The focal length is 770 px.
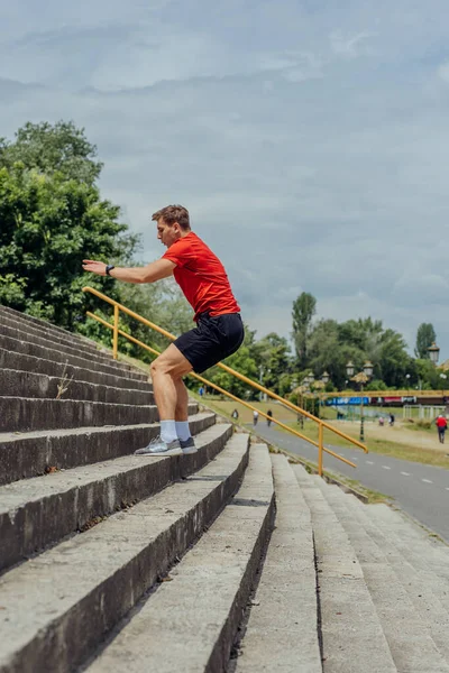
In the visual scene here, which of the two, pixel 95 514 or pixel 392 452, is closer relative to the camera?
pixel 95 514

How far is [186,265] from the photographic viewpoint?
16.9ft

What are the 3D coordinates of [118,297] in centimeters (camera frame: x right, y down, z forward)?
(-379, -139, 2761)

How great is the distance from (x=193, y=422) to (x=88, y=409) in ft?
13.1

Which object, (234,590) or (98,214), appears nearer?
(234,590)

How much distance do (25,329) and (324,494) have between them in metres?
4.81

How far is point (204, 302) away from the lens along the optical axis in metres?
5.16

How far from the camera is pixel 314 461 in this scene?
23.2 meters

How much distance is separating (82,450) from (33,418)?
0.33 meters

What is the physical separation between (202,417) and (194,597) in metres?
8.03

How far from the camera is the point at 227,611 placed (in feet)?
8.88

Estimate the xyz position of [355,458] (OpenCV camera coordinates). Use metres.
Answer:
(4.61, 4.29, 27.20)

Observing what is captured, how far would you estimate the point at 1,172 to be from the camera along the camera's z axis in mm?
25516

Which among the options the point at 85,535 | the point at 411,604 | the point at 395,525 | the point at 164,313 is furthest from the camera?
the point at 164,313

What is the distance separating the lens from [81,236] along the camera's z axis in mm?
24672

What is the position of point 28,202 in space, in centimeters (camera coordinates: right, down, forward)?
(-629, -431, 2480)

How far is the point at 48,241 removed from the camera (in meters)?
24.1

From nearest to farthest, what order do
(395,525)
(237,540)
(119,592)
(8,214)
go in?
(119,592)
(237,540)
(395,525)
(8,214)

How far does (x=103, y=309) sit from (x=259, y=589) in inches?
920

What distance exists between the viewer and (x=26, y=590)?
221 cm

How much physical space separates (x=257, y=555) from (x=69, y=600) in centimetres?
222

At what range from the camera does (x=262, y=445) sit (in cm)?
1352
